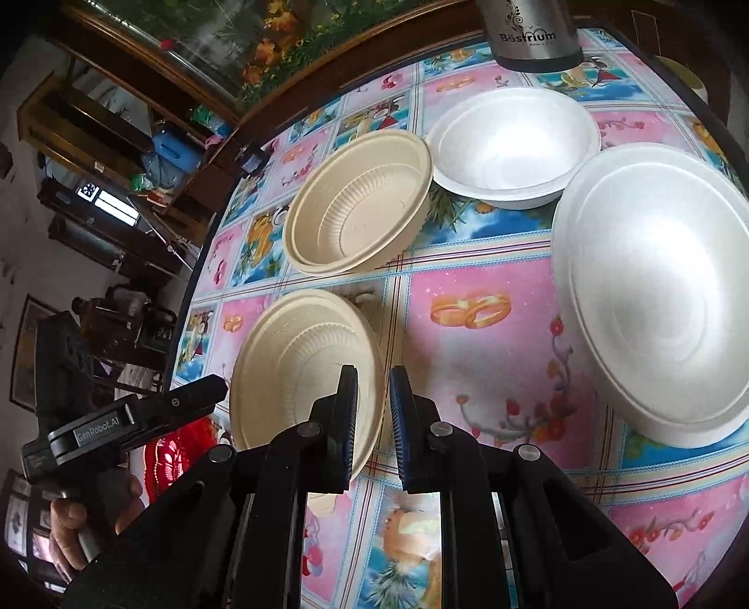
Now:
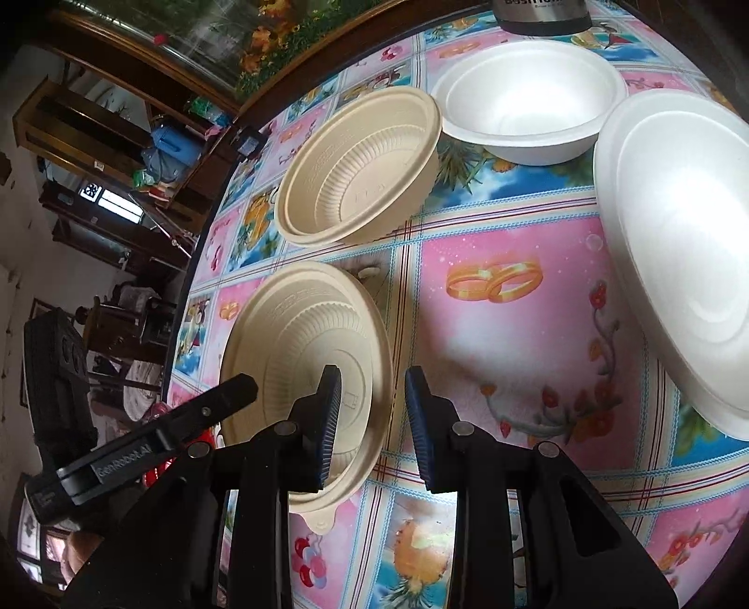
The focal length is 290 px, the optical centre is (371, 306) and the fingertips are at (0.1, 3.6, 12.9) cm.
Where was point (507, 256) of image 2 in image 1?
[483, 290]
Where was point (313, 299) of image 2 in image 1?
[316, 320]
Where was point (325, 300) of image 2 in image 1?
[326, 321]
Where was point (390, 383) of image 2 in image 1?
[382, 393]
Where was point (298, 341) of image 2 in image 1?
[301, 355]
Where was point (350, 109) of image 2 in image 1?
[353, 145]
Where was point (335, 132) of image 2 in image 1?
[339, 166]
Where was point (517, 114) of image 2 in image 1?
[501, 161]
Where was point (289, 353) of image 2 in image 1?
[292, 366]
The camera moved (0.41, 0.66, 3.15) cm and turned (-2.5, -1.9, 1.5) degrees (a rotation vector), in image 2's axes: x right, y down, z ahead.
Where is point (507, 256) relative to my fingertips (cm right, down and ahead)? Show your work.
Same point in image 1: (483, 290)
Lens distortion: too large to triangulate
Depth by eye ≈ 14.0 cm
Right of the camera ≈ 7.3 cm
Down from the camera ≈ -2.6 cm
Offset = (right, down, depth) - fingertips = (7.3, -2.6, 14.0) - (0.1, 3.6, 12.9) = (7.2, -6.2, 1.1) cm
Is that point where the fingertips would close? no
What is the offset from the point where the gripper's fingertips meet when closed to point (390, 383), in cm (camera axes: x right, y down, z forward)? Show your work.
Same point in image 1: (382, 393)
Lens distortion: small
With the camera's turn undone = (382, 393) rotated by (2.5, 1.9, -1.5) degrees = (394, 379)
Shift in x = 394 - 390 = 4 px, too small to triangulate
Depth by eye ≈ 11.7 cm
Right of the camera = (x - centre x) · depth / focal length = (390 - 371) · 11.7 / 290 = 0.8 cm
Down from the camera = (y - centre y) · depth / focal length = (383 - 306) · 11.7 / 290 = 3.1 cm
Offset = (right, down, depth) - fingertips = (0.8, 3.1, 11.7) - (0.1, 3.6, 12.9) = (0.7, -0.5, -1.2) cm
Is that point where the fingertips would close? yes
